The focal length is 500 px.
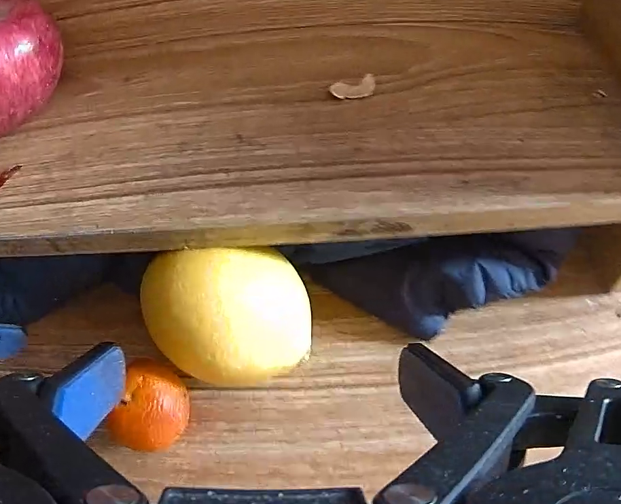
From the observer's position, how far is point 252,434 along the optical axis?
0.182 metres

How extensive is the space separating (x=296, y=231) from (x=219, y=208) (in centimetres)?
2.6

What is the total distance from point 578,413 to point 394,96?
131 mm

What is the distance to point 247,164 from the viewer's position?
16.7 centimetres

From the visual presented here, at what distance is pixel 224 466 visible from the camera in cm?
17.5

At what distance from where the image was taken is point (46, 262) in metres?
0.189

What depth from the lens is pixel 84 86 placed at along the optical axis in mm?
197

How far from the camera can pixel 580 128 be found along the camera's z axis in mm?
169

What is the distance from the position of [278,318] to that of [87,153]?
0.308 feet

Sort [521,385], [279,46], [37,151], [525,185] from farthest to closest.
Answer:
[279,46] > [37,151] > [525,185] > [521,385]

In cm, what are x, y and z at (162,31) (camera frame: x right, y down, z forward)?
(-6.4, -9.7, 20.2)

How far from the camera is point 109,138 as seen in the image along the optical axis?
0.178 metres

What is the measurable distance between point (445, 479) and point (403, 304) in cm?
13.1

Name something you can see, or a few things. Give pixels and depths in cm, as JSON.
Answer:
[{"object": "wooden table", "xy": [359, 413], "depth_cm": 18.5}]

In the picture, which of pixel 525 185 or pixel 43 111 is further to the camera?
pixel 43 111

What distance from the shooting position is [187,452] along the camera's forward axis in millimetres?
179

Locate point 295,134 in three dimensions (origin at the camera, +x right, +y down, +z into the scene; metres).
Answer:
(-0.005, -0.041, 0.173)

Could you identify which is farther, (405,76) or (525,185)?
(405,76)
